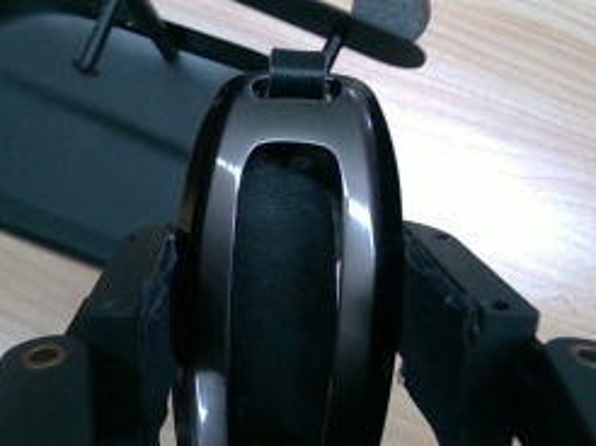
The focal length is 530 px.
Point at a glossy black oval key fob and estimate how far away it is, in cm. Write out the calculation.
Location: (282, 294)
Edge pixels: (181, 287), (397, 294)
Apparent span = √((397 − 181)² + (294 − 287)²) = 216 px
Real span ≈ 3.8 cm
Distance = focal length × real span ÷ apparent span = 530 × 3.8 ÷ 216 = 9.3 cm
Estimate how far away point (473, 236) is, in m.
0.33
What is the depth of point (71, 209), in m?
0.34
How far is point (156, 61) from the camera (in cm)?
34.1
